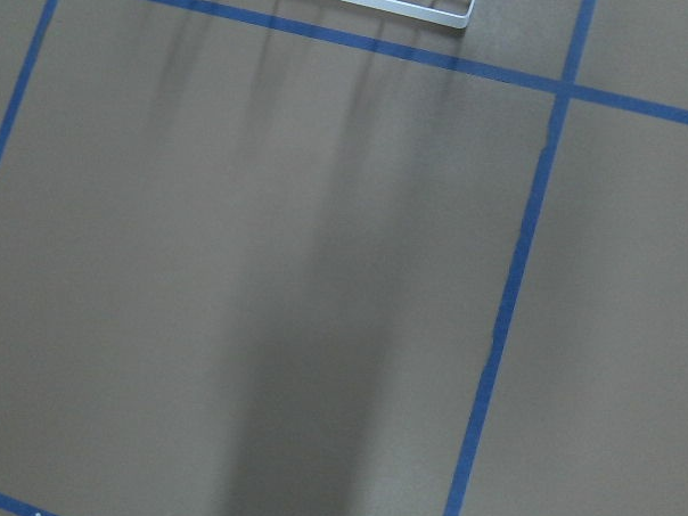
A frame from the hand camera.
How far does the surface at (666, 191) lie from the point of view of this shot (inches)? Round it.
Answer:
about 14 in
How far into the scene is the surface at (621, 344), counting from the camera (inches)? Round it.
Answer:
about 14 in
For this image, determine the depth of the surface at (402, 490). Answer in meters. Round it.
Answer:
about 0.36 m
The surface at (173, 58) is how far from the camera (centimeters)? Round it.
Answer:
about 40 cm
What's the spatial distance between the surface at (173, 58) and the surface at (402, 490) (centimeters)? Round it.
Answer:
about 36 cm
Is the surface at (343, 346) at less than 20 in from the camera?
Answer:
yes
